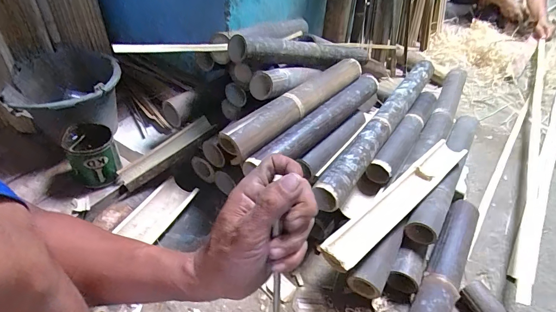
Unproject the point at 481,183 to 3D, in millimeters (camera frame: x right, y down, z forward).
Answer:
(568, 78, 910)

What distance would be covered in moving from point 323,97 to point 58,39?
2.326 feet

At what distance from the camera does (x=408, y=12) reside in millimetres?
1716

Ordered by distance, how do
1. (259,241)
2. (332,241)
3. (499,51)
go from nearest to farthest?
1. (259,241)
2. (332,241)
3. (499,51)

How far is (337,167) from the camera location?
2.163 ft

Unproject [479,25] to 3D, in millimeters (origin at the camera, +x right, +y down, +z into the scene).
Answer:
(962, -624, 1560)

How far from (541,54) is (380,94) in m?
0.994

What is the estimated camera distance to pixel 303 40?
0.890 meters

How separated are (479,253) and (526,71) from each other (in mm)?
1026

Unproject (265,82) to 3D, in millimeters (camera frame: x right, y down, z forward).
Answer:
(-28, -158, 702)

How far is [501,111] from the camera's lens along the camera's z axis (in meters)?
1.215

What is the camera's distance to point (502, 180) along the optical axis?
37.32 inches

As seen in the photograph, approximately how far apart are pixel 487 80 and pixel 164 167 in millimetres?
1334

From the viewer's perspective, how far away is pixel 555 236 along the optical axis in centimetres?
79.6

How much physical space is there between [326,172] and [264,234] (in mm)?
401

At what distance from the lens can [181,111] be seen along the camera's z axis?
0.799 meters

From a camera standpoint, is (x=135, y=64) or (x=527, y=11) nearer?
(x=135, y=64)

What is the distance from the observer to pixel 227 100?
0.870 meters

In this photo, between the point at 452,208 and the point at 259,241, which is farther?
the point at 452,208

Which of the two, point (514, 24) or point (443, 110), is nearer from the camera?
point (443, 110)

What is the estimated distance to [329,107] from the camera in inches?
30.12

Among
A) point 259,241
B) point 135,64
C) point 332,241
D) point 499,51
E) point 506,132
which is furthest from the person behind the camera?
point 499,51

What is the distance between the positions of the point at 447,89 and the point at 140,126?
3.207ft
